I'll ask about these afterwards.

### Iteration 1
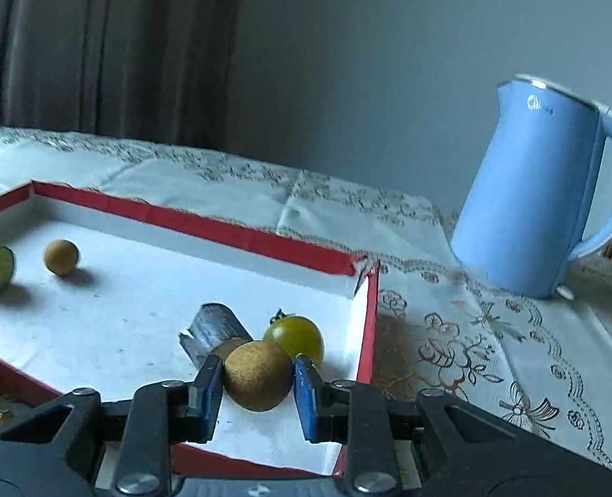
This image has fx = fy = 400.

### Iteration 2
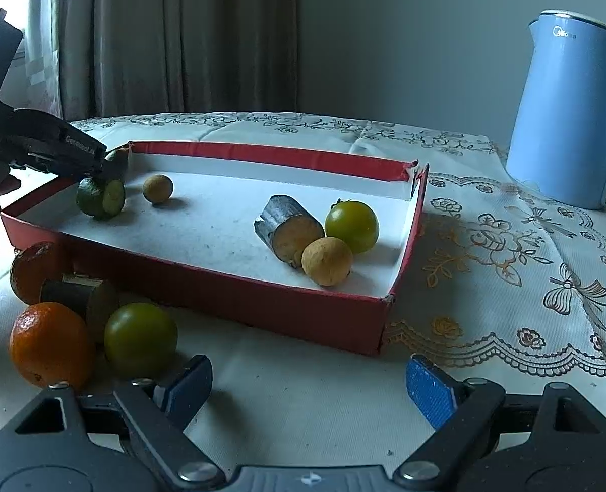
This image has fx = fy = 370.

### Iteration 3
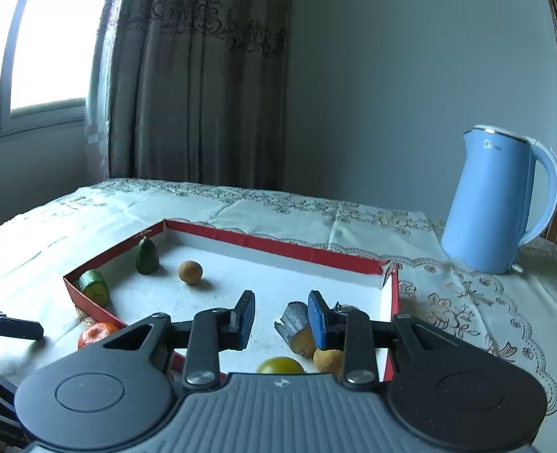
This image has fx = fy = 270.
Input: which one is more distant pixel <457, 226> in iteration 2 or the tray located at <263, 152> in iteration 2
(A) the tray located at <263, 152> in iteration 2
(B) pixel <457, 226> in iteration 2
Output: A
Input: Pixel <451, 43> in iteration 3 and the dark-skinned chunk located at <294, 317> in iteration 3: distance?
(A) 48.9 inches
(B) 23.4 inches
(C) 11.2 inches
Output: A
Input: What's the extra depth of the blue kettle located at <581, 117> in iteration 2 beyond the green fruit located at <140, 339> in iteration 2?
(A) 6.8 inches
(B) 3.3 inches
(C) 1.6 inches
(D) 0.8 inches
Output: A
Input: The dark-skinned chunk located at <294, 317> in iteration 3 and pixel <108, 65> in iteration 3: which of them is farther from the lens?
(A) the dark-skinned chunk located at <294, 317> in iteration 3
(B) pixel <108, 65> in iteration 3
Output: B
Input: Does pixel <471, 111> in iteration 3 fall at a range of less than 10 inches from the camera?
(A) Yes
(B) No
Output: B
